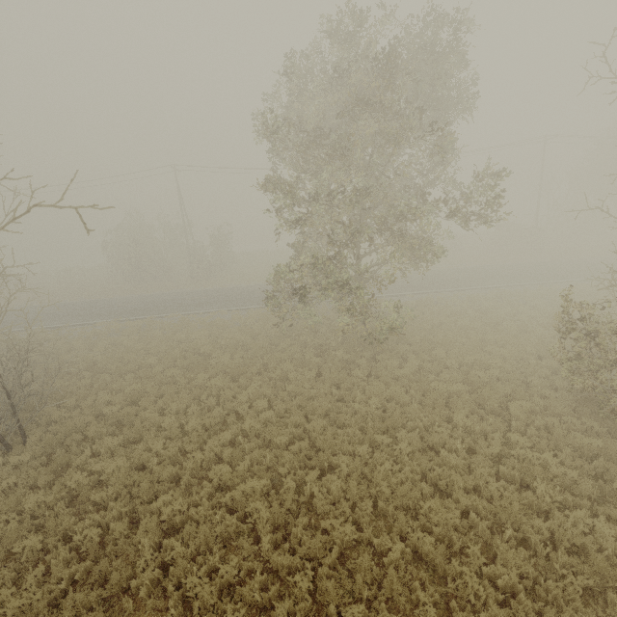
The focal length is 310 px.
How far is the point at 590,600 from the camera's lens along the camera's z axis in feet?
18.6

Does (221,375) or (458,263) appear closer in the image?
(221,375)

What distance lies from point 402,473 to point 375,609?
2979 millimetres

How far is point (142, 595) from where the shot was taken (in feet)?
19.8

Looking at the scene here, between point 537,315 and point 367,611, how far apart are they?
17728 mm

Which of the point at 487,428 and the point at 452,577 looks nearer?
the point at 452,577

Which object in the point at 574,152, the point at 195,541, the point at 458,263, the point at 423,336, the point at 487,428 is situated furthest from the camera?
the point at 574,152

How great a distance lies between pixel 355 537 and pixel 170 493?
476 cm

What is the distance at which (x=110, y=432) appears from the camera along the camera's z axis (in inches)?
411

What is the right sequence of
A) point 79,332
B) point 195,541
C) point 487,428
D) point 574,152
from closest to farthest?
point 195,541 → point 487,428 → point 79,332 → point 574,152

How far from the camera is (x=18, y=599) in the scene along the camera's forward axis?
5.82m

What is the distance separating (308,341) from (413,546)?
33.0ft

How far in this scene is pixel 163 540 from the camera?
7305 millimetres

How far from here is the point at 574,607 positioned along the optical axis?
546cm

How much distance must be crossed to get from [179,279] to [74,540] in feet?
103

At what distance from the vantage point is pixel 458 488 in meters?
7.73

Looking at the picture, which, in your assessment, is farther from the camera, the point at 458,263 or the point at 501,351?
the point at 458,263

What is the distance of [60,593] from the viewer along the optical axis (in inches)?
245

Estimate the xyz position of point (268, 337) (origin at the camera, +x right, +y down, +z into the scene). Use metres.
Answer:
(-2.26, 1.66, 17.39)

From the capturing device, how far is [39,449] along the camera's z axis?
32.7 feet

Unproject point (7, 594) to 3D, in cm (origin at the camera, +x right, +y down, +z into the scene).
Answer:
(-588, 558, 602)
